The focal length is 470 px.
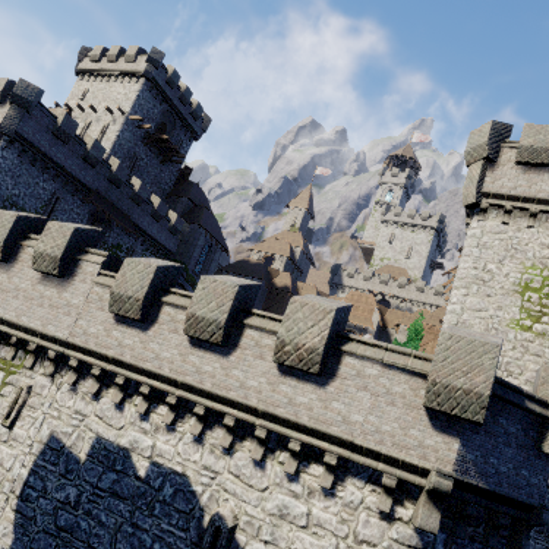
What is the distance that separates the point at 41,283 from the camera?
1703 centimetres

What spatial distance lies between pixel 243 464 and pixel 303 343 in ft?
12.2

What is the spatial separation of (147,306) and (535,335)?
47.7 ft

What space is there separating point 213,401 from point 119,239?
33758mm

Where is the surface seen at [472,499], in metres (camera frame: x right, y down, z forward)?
(4.61, 5.27, 10.35)

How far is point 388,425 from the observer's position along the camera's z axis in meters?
11.0

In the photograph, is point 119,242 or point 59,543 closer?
point 59,543

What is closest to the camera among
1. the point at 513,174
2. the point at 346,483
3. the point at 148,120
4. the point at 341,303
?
the point at 346,483

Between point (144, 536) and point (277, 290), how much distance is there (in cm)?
5169

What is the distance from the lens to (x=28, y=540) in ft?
45.4

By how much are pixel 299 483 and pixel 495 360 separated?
5.71 metres

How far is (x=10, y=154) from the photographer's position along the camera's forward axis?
34.0 metres

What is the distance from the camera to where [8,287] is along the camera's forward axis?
1756 cm

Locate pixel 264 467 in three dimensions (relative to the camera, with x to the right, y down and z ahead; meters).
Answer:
(-0.25, 5.14, 12.13)

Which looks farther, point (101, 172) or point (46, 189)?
point (101, 172)

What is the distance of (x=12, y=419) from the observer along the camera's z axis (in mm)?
15624

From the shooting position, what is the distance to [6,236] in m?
17.9

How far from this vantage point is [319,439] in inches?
454

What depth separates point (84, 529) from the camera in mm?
13320

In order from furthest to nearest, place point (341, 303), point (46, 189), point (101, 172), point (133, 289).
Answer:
point (101, 172) → point (46, 189) → point (133, 289) → point (341, 303)

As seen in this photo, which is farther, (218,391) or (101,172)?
(101,172)

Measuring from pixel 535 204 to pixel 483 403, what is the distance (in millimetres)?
12953

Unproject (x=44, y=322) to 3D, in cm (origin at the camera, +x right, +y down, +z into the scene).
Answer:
(-771, 170, 1625)
